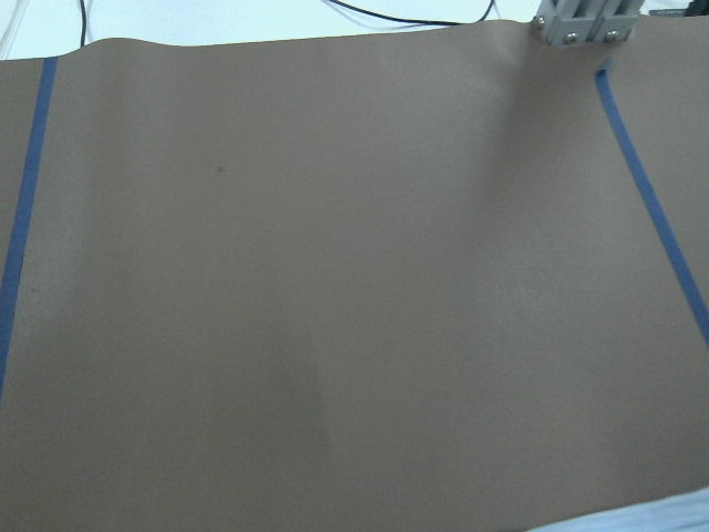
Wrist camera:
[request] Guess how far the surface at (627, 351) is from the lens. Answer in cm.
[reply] Around 29.2 centimetres.
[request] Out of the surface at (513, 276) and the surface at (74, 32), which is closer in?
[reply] The surface at (513, 276).
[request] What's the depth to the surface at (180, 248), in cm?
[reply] Around 31.1 centimetres.
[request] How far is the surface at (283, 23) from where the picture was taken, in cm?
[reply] Around 55.6 centimetres.
